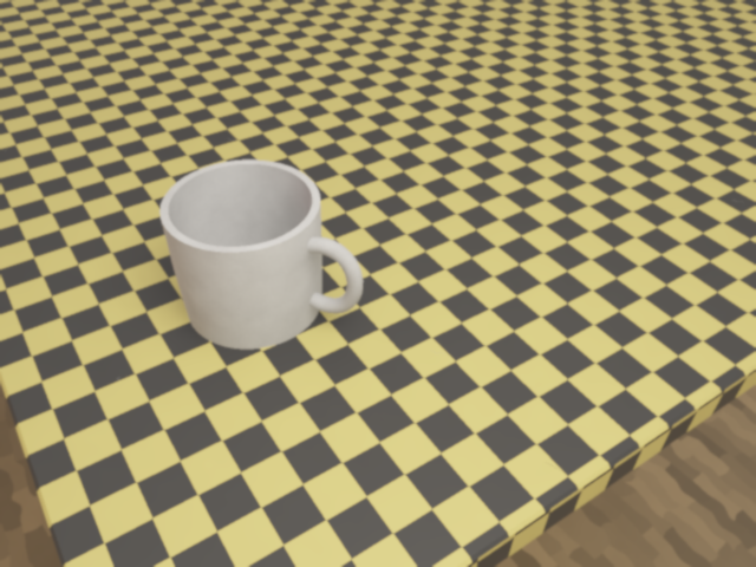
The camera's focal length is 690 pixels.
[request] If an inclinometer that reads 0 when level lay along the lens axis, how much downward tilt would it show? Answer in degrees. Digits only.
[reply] 42
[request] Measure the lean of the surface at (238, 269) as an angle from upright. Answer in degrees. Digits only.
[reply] 0
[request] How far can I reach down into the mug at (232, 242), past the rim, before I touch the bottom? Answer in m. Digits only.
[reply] 0.08
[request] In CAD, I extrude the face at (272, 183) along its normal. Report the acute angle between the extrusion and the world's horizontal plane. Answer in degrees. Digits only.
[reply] 0
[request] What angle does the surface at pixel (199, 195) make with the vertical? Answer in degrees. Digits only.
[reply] 0
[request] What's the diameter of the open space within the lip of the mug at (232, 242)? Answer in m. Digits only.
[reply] 0.09
